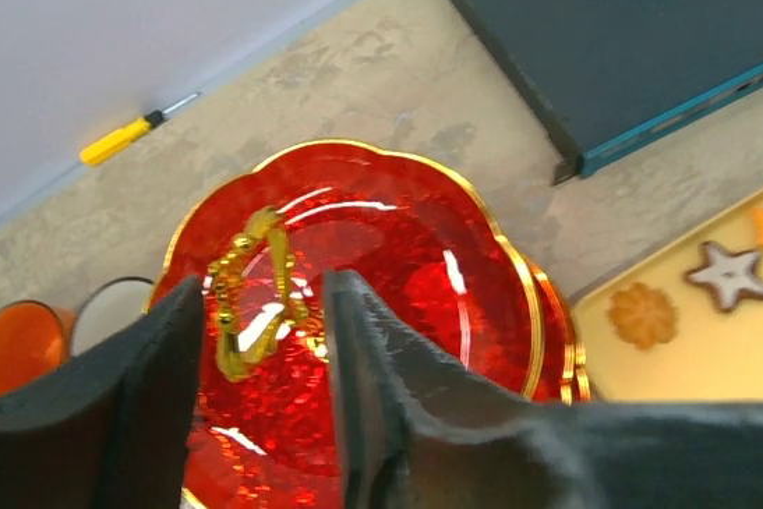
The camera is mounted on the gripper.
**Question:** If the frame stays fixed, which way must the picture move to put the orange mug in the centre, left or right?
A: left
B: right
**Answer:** B

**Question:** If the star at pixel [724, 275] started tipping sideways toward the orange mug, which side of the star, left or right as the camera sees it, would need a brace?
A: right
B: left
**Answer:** B

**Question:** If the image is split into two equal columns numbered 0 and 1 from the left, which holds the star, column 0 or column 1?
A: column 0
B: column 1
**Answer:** B

